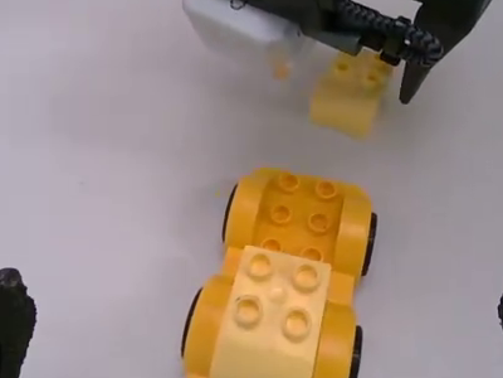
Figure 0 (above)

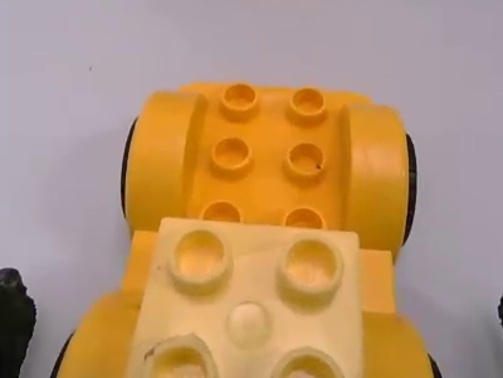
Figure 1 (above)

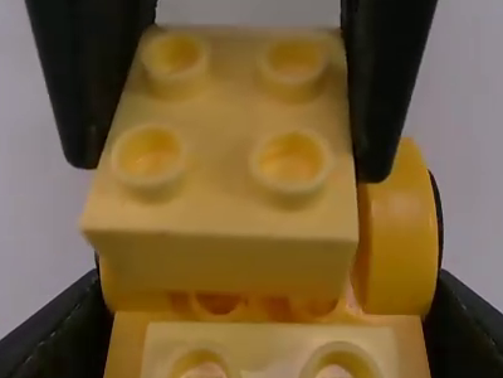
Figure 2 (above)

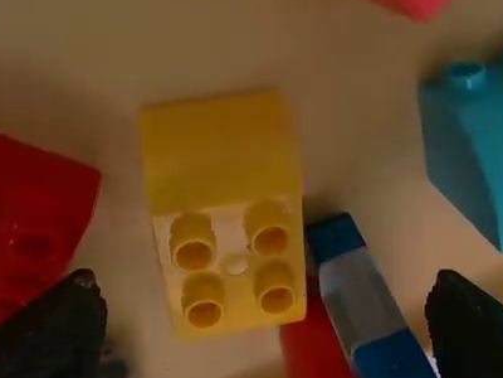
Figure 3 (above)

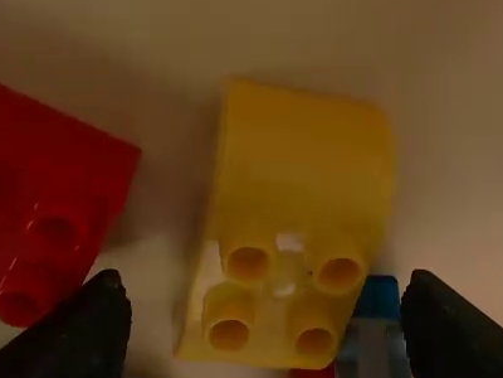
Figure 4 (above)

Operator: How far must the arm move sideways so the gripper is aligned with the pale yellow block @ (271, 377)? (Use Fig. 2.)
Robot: 0.1cm right
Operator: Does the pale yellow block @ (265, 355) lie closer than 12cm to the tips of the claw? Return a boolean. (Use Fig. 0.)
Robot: true
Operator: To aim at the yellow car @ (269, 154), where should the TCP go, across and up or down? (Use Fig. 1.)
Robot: 0.1cm right, 1.8cm up
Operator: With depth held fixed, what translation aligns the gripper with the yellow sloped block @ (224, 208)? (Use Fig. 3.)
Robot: 0.8cm left, 1.3cm up
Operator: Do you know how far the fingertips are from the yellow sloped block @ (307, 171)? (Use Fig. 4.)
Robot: 2.9cm
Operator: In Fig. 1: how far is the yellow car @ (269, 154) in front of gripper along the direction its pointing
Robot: 2.4cm
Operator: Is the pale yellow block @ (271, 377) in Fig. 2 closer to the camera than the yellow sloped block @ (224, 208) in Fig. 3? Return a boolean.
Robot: true
